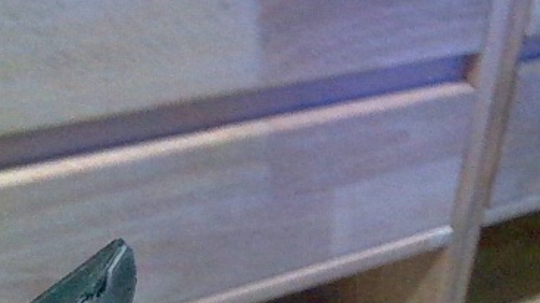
Operator: Test item: indicate whether the drawer fronts located at (169, 3) is located left or right of the gripper. Answer in JSON.
Robot: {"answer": "left"}
Operator: In gripper-forward terms, how far away is the drawer fronts located at (169, 3) from the tips, in cm? Answer in JSON.
Robot: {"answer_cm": 22.4}
